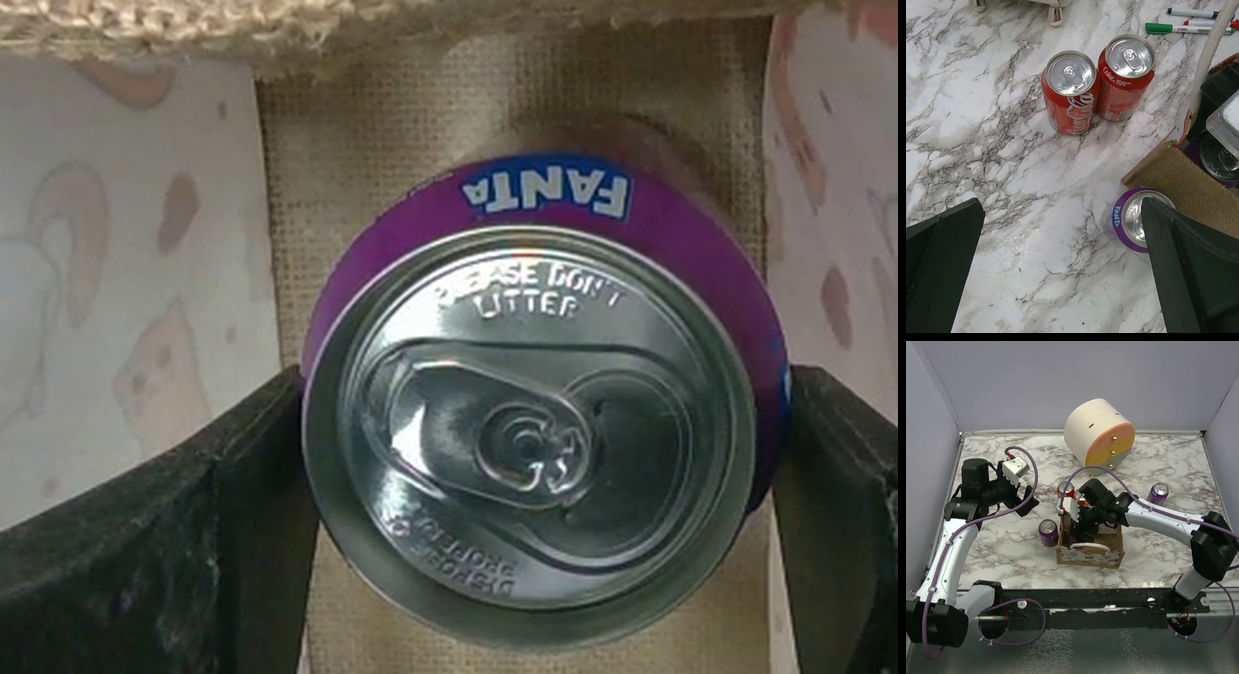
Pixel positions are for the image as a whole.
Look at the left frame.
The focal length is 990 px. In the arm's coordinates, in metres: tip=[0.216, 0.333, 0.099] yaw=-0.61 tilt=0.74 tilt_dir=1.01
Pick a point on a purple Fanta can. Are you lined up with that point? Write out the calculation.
Purple Fanta can: at (532, 423)
Where the gripper would land, going straight down: (552, 382)
Error right in the picture ≈ 0.000 m
Error up in the picture ≈ 0.004 m
Picture right, in the arm's axes = (cos(yaw), sin(yaw)) = (cos(-0.61), sin(-0.61)) = (0.820, -0.573)
Picture up, in the arm's axes = (-sin(yaw), cos(yaw)) = (0.573, 0.820)
Move = error right × picture right + error up × picture up = 0.000 × (0.820, -0.573) + 0.004 × (0.573, 0.820) = (0.002, 0.003) m
Goal = tip + move = (0.216, 0.333) + (0.002, 0.003) = (0.218, 0.336) m
Distance to move = √(0.002² + 0.003²) = 0.004 m
Lined up (within 0.02 m)? 0.004 < 0.02, so yes
